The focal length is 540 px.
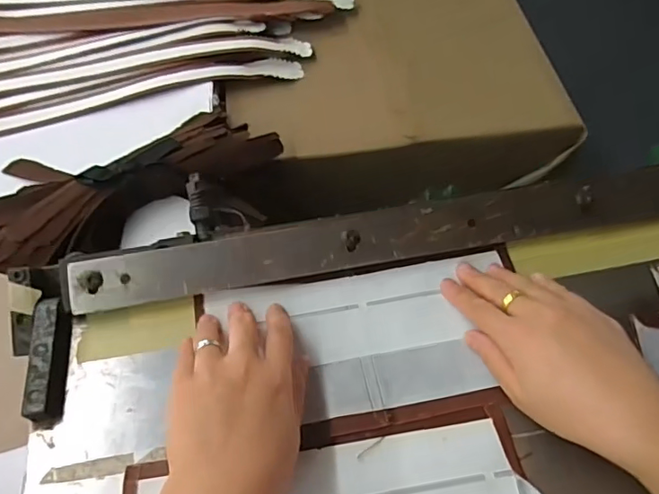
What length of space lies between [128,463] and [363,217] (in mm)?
221

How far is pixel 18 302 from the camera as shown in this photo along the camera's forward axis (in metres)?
0.368

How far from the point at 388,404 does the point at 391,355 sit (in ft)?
0.109

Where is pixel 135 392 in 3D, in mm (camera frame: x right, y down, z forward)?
(-126, 94, 347)

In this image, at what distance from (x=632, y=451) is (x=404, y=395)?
12.9cm

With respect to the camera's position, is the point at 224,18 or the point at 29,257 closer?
the point at 29,257

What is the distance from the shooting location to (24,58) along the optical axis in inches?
29.19

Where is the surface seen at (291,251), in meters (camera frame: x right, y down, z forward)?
(-0.027, 0.004, 0.383)

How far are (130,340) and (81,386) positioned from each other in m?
0.041

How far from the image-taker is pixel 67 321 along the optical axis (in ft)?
1.208

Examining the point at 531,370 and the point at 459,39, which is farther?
the point at 459,39

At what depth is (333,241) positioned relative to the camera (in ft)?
1.269

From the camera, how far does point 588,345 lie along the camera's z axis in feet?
0.960

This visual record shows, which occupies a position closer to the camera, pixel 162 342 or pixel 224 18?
pixel 162 342

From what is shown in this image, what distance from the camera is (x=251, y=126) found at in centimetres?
66.4

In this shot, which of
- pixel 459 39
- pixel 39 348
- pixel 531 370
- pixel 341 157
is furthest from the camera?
pixel 459 39

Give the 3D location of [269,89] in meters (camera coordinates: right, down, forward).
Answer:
(-0.078, -0.207, 0.705)

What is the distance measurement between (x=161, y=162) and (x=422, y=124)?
1.029ft

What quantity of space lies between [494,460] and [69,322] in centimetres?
29.1

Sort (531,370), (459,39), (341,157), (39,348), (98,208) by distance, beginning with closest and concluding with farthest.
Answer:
1. (531,370)
2. (39,348)
3. (98,208)
4. (341,157)
5. (459,39)

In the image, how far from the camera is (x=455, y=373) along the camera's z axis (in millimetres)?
351

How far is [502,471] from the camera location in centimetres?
31.5

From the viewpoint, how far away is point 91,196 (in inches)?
21.30
